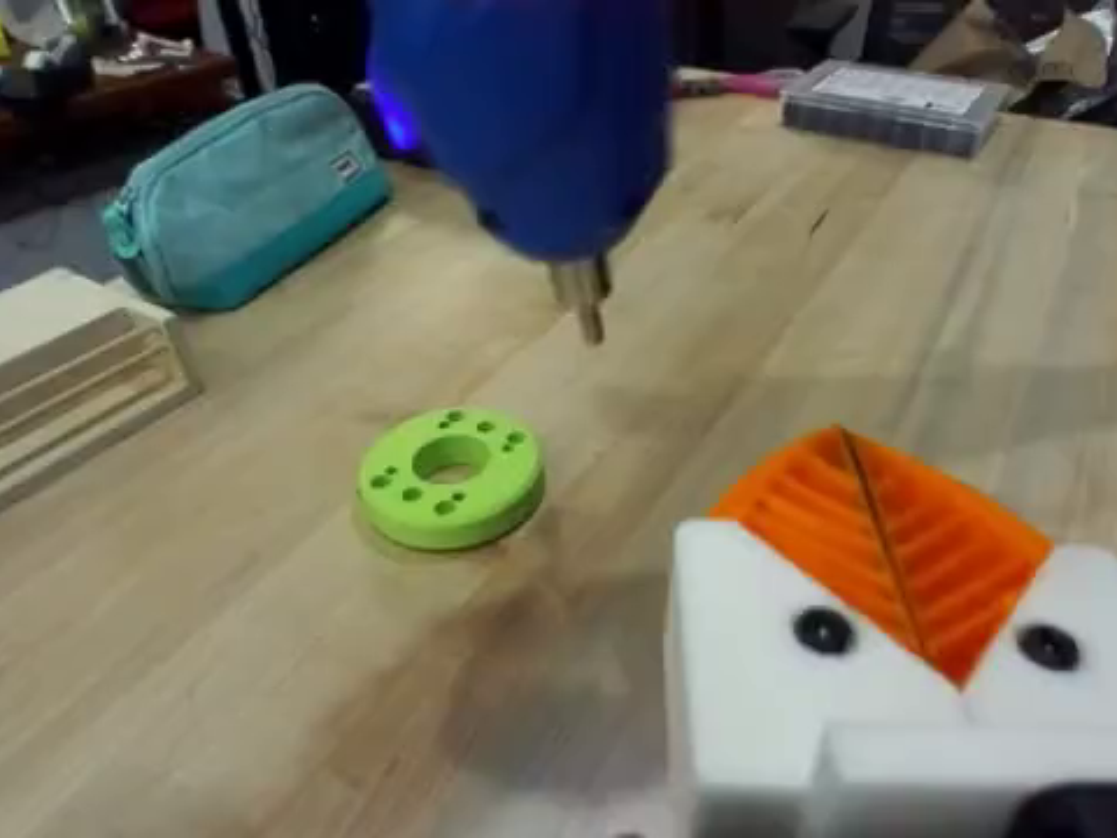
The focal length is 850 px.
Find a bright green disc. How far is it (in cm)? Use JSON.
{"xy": [450, 469], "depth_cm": 43.6}
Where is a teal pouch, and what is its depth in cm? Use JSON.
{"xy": [254, 189], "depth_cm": 58.7}
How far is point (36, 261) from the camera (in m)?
1.24
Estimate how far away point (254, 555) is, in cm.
39.5
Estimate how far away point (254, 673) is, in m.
0.34
